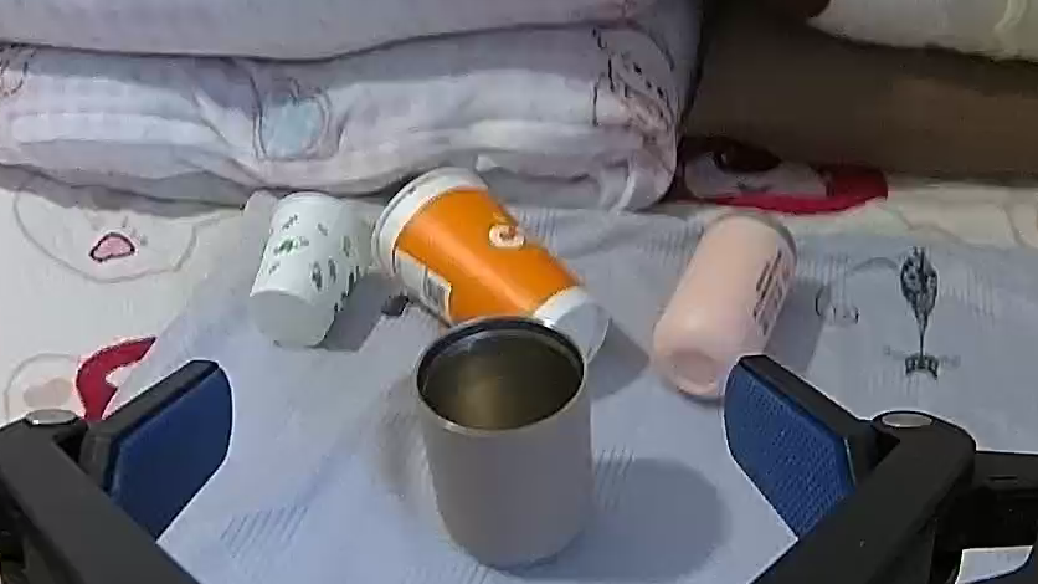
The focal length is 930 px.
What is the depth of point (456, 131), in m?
0.63
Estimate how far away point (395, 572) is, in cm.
41.4
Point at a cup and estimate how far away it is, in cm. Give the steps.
Pixel: (502, 387)
Opposite edges: (426, 449), (589, 435)
Apparent size = sqrt((589 - 426)**2 + (449 - 435)**2) = 164 px
True size ~ 6.9 cm
Depth = focal length * true size / apparent size = 930 * 6.9 / 164 = 39.1 cm
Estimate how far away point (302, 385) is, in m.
0.54
